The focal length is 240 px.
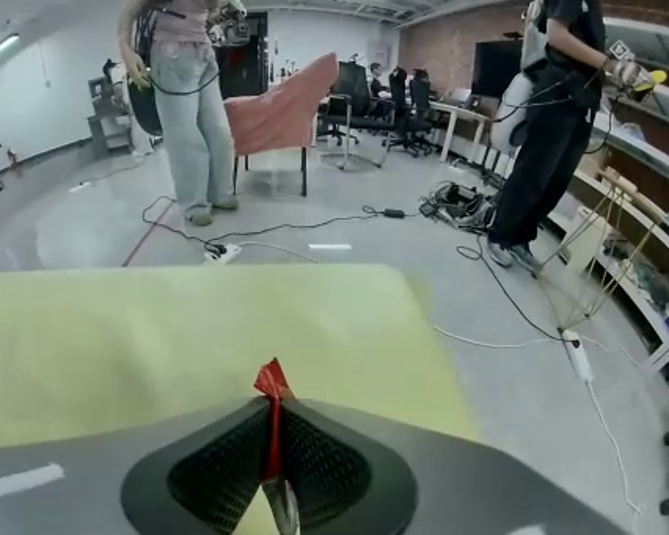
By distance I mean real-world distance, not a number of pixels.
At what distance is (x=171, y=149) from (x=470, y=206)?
6.255 feet

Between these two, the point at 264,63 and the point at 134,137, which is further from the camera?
the point at 264,63

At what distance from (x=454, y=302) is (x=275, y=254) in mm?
771

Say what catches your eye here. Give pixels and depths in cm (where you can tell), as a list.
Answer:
- red packet [270,382]
- desk [121,328]: 17.3 cm

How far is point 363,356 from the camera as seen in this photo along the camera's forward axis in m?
0.209

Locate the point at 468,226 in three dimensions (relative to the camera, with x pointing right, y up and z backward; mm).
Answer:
(868, 262, -1498)

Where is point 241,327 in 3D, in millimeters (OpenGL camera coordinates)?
(-87, -57, -208)

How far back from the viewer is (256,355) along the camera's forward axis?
0.623 ft

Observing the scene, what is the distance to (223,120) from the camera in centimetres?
103.2

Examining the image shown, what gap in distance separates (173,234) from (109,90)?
3.603 meters

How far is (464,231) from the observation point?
58.05 inches

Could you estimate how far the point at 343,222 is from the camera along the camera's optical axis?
4.324 ft

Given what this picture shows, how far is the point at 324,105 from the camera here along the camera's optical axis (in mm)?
2010

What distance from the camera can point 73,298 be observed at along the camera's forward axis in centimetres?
17.8

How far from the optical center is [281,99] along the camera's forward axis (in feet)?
3.827

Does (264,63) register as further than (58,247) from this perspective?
Yes

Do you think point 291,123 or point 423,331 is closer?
point 423,331

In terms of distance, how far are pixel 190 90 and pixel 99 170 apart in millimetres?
2500
